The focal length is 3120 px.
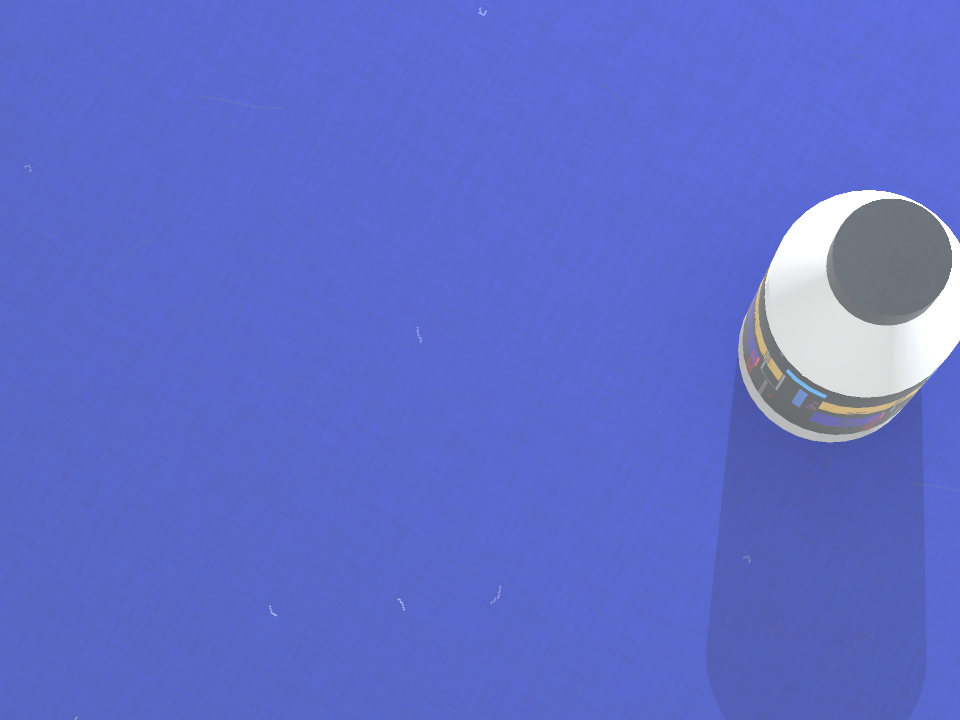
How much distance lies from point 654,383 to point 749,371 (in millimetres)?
32

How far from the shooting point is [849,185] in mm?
919

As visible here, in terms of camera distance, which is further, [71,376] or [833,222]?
[71,376]

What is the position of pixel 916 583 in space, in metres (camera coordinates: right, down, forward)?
(0.126, 0.064, 0.899)

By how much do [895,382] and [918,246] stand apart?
0.05 m

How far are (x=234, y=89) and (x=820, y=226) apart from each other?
0.20 meters

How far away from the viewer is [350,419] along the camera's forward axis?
2.972 ft

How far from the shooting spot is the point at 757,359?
0.87 meters

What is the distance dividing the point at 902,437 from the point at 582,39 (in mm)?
151

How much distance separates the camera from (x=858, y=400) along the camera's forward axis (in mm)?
832

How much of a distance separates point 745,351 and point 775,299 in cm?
7.4

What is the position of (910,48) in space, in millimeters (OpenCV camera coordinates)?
(128, -92, 927)

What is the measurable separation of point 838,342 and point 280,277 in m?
0.19

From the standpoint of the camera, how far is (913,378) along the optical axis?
0.81m

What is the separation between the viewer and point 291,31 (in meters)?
0.93

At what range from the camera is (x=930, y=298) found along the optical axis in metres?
0.78

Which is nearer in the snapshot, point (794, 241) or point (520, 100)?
point (794, 241)

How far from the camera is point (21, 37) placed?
925 mm

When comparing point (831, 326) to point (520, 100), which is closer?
point (831, 326)

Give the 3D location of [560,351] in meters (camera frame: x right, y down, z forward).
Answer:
(0.023, -0.002, 0.910)

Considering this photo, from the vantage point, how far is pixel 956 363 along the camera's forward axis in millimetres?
910
